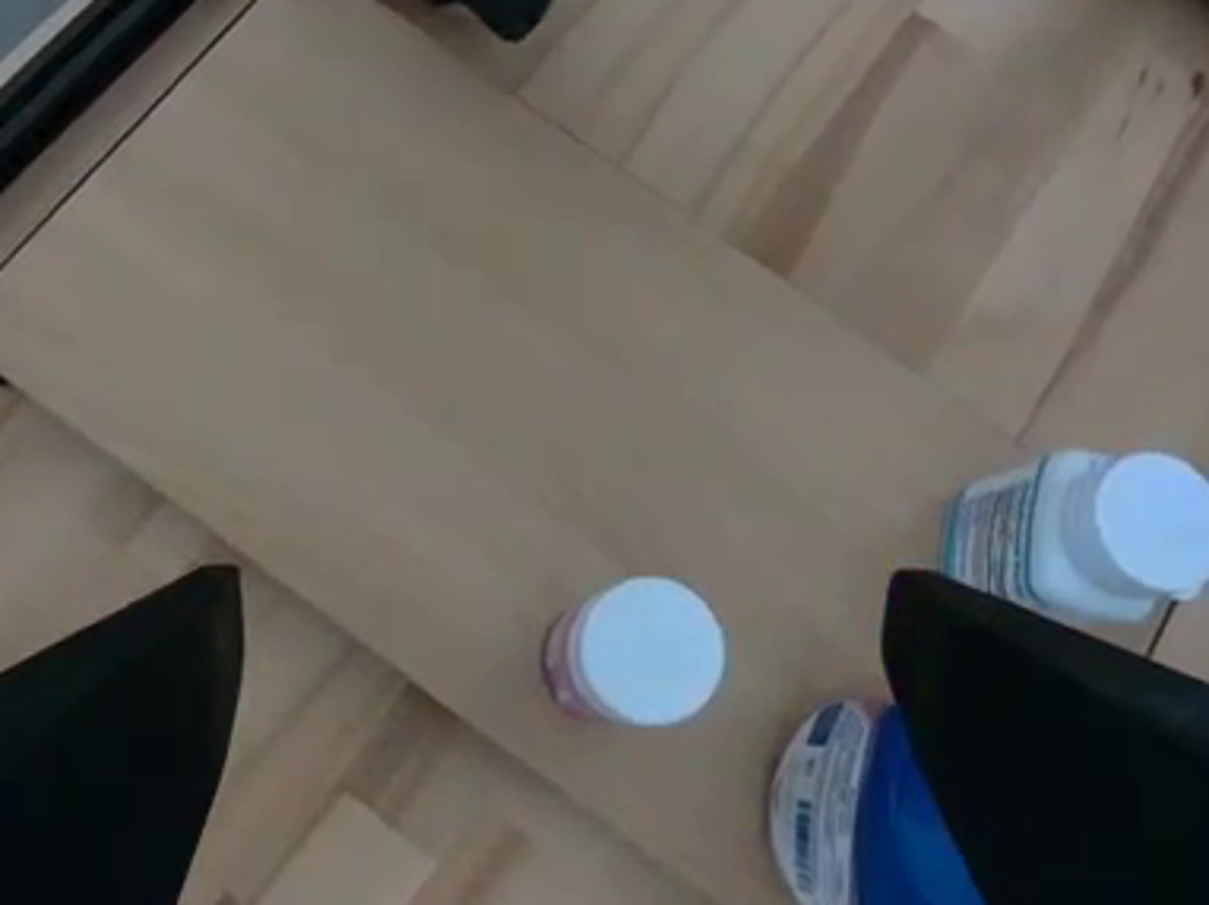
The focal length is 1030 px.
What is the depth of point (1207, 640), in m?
0.408
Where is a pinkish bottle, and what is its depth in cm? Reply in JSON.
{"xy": [640, 653], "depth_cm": 26.4}
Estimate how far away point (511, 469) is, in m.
0.353
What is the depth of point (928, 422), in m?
0.371
